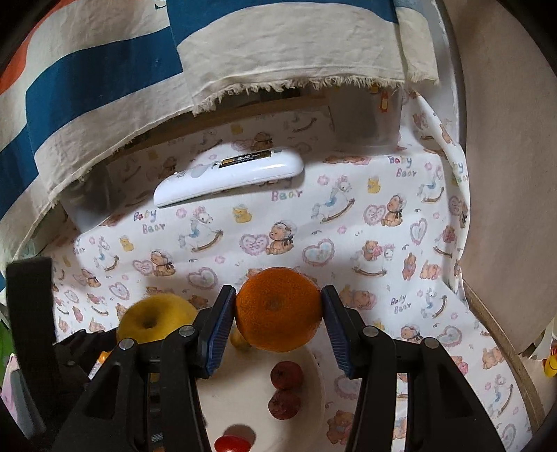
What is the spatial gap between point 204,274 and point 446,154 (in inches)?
12.06

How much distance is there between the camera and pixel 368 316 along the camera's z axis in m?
0.22

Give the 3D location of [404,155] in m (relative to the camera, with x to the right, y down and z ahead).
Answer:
(0.134, -0.085, 0.189)

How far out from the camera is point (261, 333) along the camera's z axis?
0.323 ft

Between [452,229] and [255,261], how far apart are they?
0.25 meters

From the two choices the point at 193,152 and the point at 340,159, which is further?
the point at 193,152

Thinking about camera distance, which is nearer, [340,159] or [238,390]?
[238,390]

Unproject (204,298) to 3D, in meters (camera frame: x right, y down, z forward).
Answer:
(-0.090, 0.077, 0.238)

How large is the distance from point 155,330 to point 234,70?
0.589 feet

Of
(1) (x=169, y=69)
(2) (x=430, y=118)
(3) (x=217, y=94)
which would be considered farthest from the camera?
(2) (x=430, y=118)

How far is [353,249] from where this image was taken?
0.23 m

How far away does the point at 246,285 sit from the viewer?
111mm

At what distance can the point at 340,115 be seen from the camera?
19.4 cm

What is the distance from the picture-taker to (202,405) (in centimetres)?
14.3

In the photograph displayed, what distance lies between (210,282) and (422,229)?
263mm

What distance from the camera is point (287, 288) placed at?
0.349 feet

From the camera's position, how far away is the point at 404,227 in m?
0.22

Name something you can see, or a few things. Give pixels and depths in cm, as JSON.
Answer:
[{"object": "red fruits", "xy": [286, 376], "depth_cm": 14.7}, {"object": "orange", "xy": [279, 309], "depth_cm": 10.0}, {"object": "plate", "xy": [244, 393], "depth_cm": 15.3}]
